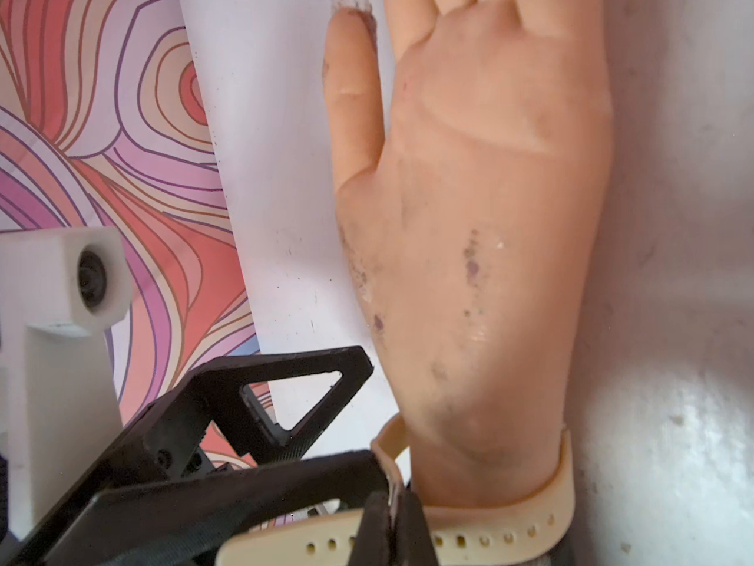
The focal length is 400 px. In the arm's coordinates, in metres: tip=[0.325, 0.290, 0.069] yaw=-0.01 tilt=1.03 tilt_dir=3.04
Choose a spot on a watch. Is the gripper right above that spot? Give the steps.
Watch: at (506, 532)
Going straight down, the gripper lands at: (455, 489)
Offset right in the picture ≈ 0.012 m
Offset up in the picture ≈ -0.005 m
Picture right, in the arm's axes = (cos(yaw), sin(yaw)) = (cos(-0.01), sin(-0.01)) = (1.000, -0.010)
Picture up, in the arm's axes = (-sin(yaw), cos(yaw)) = (0.010, 1.000)
Move = offset right * picture right + offset up * picture up = 0.012 * (1.000, -0.010) + (-0.005) * (0.010, 1.000) = (0.012, -0.005) m
Goal = tip + move = (0.325, 0.290) + (0.012, -0.005) = (0.337, 0.285) m
Length of the move = sqrt(0.012^2 + (-0.005)^2) = 0.013 m
Lined up (within 0.02 m)? 0.013 < 0.02, so yes
